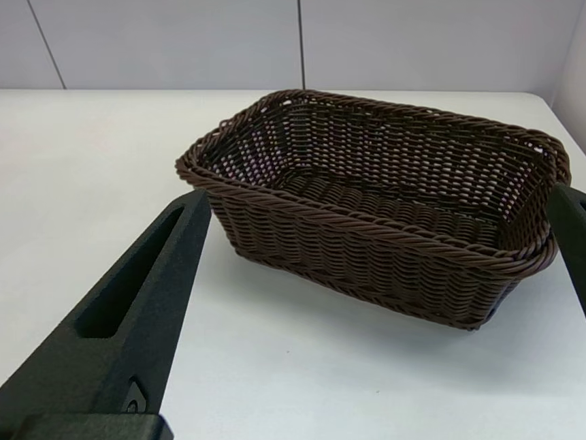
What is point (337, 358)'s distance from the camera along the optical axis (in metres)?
0.291

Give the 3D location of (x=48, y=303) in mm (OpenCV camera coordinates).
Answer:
(-185, 64, 355)

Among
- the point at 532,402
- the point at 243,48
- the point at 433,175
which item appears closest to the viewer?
the point at 532,402

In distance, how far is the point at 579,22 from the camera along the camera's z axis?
1.714 ft

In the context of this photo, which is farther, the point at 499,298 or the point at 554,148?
the point at 554,148

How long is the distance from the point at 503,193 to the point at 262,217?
210mm

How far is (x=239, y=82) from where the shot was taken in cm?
65.3

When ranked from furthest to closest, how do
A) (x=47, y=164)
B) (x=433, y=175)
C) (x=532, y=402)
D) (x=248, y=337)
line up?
(x=47, y=164) → (x=433, y=175) → (x=248, y=337) → (x=532, y=402)

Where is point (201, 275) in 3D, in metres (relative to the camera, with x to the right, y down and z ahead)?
(-0.072, 0.044, 0.362)

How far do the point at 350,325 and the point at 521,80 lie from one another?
0.480m

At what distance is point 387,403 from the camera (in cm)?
26.3

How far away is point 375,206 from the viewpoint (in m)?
0.406

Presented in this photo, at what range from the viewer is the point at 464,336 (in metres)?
0.293

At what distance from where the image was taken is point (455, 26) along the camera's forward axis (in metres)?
0.554

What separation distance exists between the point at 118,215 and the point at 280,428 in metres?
0.267

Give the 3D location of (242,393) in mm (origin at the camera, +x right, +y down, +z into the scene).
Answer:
(-30, 108, 279)

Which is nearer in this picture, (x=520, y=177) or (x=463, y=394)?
(x=463, y=394)

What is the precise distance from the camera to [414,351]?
0.946 ft

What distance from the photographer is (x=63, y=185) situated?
0.485m

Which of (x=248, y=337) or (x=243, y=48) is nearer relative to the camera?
(x=248, y=337)

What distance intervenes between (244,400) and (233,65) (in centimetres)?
49.3

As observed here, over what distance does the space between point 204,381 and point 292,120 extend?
0.261 m

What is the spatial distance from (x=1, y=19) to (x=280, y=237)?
58.2 centimetres
